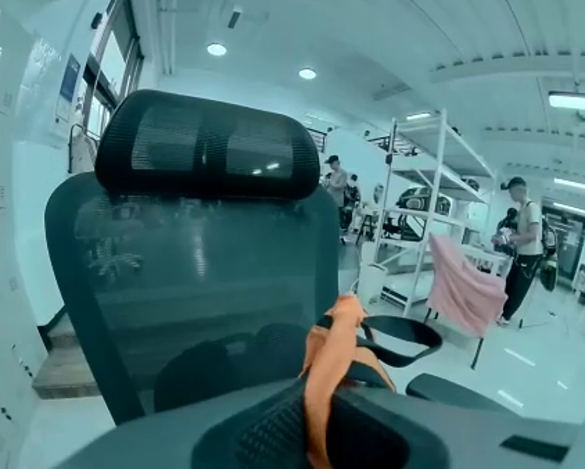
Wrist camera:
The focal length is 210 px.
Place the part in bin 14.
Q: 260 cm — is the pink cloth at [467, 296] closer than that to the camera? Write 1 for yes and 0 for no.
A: 1
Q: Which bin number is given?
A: Bin 14
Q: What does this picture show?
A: It shows a dark mesh office chair up close in a white-walled room, with an orange item in front and people standing in the background.
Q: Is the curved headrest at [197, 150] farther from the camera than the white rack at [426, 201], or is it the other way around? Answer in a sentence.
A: Comparing how far the curved headrest at [197, 150] and the white rack at [426, 201] are from the camera, the farther is the white rack.
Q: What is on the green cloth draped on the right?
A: The draped cloth is pink, not green.
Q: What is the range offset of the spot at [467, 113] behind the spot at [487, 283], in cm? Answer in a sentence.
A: How much farther the spot at [467, 113] is than the spot at [487, 283] from the camera: 142.8 cm.
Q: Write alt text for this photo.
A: A mesh office chair with a headrest stands in a bright workshop, with people and a white rack behind it.
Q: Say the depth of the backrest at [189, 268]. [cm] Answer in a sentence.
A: Seen from the camera, the backrest at [189, 268] lies at a depth of 29.8 cm.
